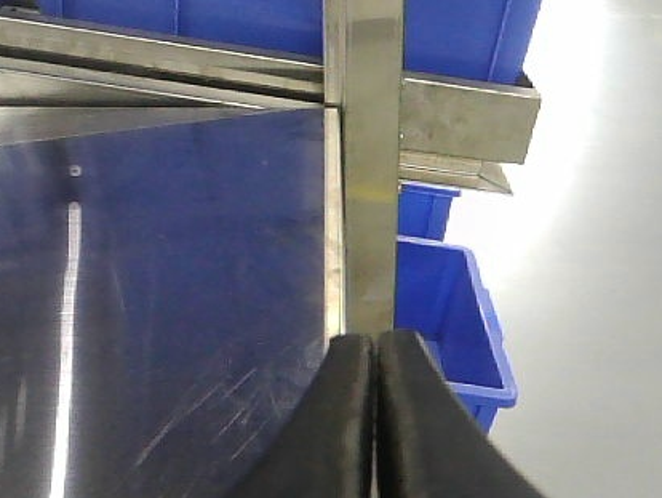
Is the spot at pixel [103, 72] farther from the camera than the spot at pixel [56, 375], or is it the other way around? The spot at pixel [103, 72]
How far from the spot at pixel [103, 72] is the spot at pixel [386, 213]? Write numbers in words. Eleven inches
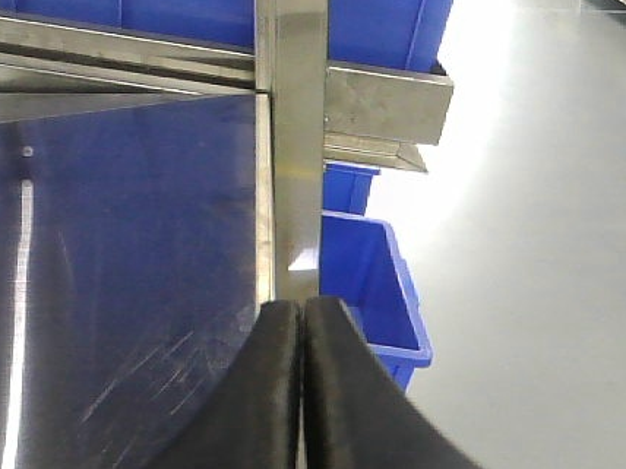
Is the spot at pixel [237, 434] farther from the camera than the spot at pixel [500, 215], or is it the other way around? The spot at pixel [500, 215]
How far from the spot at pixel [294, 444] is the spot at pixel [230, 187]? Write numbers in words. Sixteen inches
